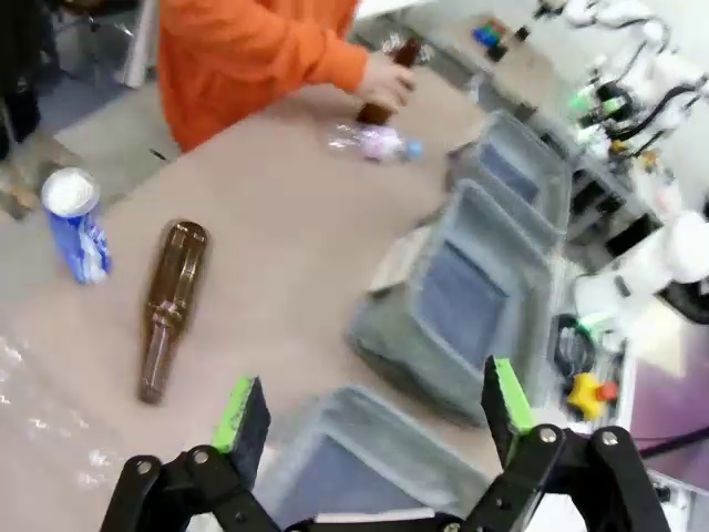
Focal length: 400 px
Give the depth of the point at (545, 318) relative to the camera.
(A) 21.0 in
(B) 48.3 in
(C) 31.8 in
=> A
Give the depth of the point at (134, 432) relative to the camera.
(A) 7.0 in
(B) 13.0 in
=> B
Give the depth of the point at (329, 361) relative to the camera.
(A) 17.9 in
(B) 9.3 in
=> A
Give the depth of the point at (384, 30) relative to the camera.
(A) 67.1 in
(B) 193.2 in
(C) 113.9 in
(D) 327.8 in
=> C
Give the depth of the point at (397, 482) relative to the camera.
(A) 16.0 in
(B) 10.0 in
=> A
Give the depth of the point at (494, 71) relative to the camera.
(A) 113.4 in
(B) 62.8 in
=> B
